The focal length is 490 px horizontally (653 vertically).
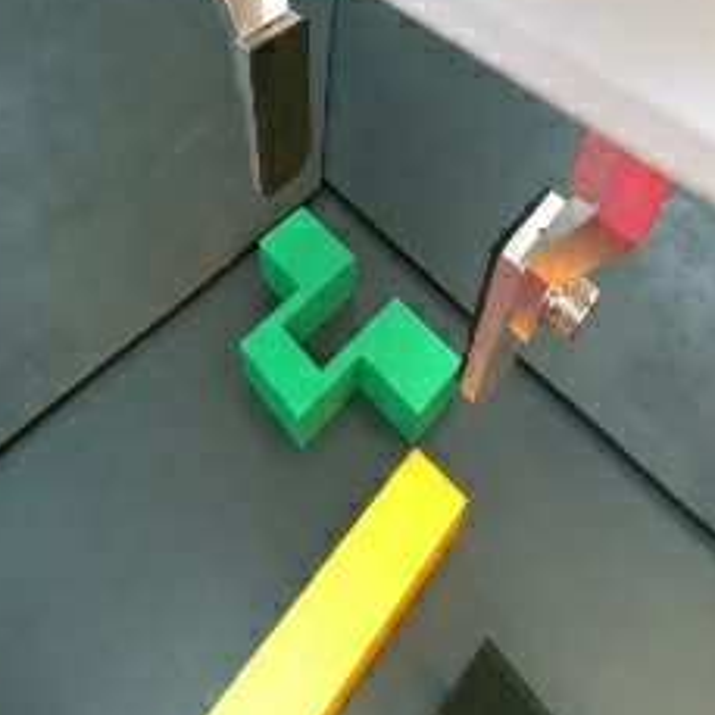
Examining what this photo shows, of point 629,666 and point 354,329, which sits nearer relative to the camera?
point 629,666

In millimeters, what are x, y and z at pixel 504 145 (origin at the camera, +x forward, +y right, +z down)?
(306, 91, -99)

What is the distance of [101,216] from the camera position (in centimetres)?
33.1

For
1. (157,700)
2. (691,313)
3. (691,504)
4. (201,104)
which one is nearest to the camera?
(157,700)

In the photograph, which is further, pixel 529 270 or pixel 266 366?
pixel 266 366

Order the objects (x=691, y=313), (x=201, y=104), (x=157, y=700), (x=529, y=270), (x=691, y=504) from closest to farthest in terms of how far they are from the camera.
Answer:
(x=529, y=270)
(x=157, y=700)
(x=691, y=313)
(x=691, y=504)
(x=201, y=104)

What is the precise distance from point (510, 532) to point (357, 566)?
10.6cm

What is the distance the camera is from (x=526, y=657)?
0.270 metres

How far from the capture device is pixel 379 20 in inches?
13.63

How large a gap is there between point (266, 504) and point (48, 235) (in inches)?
7.76

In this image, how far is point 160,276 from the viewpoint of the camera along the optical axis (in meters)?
0.357

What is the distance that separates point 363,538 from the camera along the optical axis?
0.849ft

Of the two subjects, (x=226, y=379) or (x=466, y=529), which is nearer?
(x=466, y=529)

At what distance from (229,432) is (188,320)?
8.5 cm

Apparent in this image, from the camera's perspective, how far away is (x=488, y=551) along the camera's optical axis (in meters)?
0.297

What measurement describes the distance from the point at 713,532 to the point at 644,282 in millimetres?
127

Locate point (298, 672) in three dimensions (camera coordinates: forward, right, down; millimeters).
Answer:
(228, -28, 111)

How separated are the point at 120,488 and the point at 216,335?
4.15 inches

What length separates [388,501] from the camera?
0.269 m

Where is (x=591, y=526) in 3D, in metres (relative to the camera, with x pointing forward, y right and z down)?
(0.306, 0.145, 0.078)

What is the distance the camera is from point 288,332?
0.342 metres

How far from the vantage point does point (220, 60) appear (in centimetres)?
37.7

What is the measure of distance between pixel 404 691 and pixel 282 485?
4.51 inches
